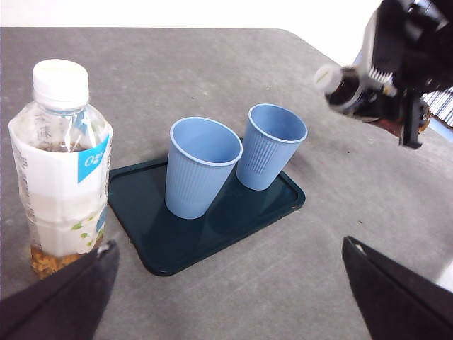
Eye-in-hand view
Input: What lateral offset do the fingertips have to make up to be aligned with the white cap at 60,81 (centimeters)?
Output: Roughly 10.0cm left for the white cap at 60,81.
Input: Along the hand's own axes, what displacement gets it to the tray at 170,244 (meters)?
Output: The TCP reaches the tray at 170,244 after a tool-frame translation of 0.071m left, 0.138m down and 0.212m forward.
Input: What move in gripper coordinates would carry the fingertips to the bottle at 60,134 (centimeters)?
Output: The gripper should go 10.8cm left, 2.1cm up and 9.2cm forward.
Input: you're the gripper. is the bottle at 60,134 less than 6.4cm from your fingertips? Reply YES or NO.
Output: NO
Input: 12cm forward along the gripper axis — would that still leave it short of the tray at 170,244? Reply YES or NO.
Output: YES
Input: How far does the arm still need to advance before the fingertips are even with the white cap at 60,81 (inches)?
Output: About 3.5in.
